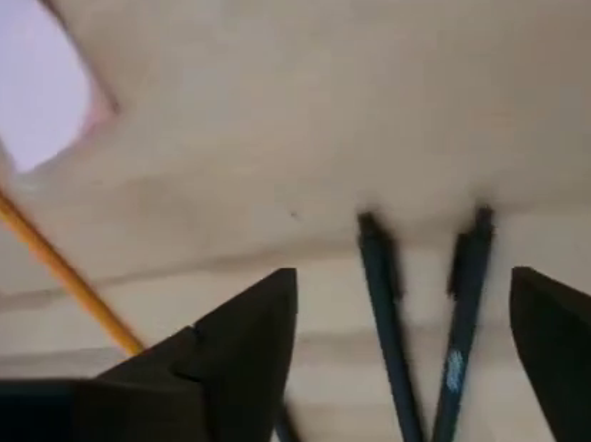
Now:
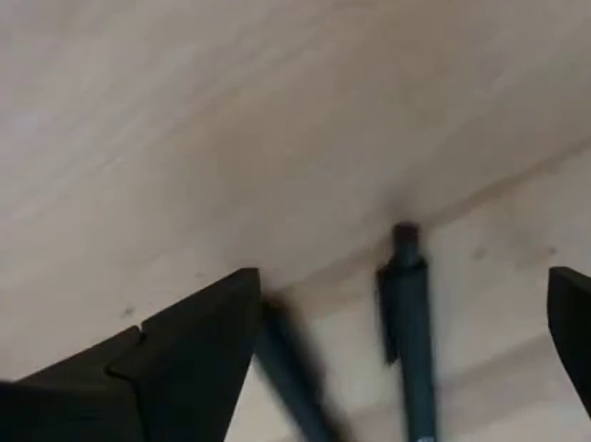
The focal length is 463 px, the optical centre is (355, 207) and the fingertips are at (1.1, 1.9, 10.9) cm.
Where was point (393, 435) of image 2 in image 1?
[437, 350]
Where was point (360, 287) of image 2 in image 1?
[445, 239]
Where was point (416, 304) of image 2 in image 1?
[479, 262]
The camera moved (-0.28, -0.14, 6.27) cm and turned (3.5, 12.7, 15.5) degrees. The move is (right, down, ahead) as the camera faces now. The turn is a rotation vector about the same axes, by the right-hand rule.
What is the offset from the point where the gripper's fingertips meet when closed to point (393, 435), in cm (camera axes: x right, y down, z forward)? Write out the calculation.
In image 1: (437, 350)
Lens distortion: small
Corrected for the turn = (437, 350) rotated by (-3.5, -12.7, -15.5) degrees = (374, 364)
Shift in y = 364 − 435 = -71 px
Pixels from centre = 364 − 207 = 157 px
Depth = (focal length × move down − pixels from centre × move ahead) ÷ shift = (463 × (-0.14) − 157 × 6.27) ÷ (-71) = (-64.82 − 984.39) ÷ (-71) = -1049.21 ÷ (-71) = 14.8 cm
Right of the camera = (x − centre x) × depth ÷ focal length = (393 − 355) × 14.8 ÷ 463 = 1.2 cm
Down from the camera = (y − centre y) × depth ÷ focal length = (435 − 207) × 14.8 ÷ 463 = 7.3 cm
From the fingertips = (right, down, depth) − fingertips = (1.2, 7.3, 14.8) − (1.1, 1.9, 10.9) = (0.1, 5.4, 3.9) cm
Between the fingers? no
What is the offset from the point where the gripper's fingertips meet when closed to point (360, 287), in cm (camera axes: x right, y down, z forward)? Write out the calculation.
In image 1: (445, 239)
Lens distortion: small
Corrected for the turn = (445, 239) rotated by (-3.5, -12.7, -15.5) degrees = (352, 255)
Shift in y = 255 − 287 = -32 px
Pixels from centre = 255 − 207 = 48 px
Depth = (focal length × move down − pixels from centre × move ahead) ÷ shift = (463 × (-0.14) − 48 × 6.27) ÷ (-32) = (-64.82 − 300.96) ÷ (-32) = -365.78 ÷ (-32) = 11.4 cm
Right of the camera = (x − centre x) × depth ÷ focal length = (360 − 355) × 11.4 ÷ 463 = 0.1 cm
Down from the camera = (y − centre y) × depth ÷ focal length = (287 − 207) × 11.4 ÷ 463 = 2.0 cm
From the fingertips = (right, down, depth) − fingertips = (0.1, 2.0, 11.4) − (1.1, 1.9, 10.9) = (-1.0, 0.1, 0.5) cm
Between the fingers? yes
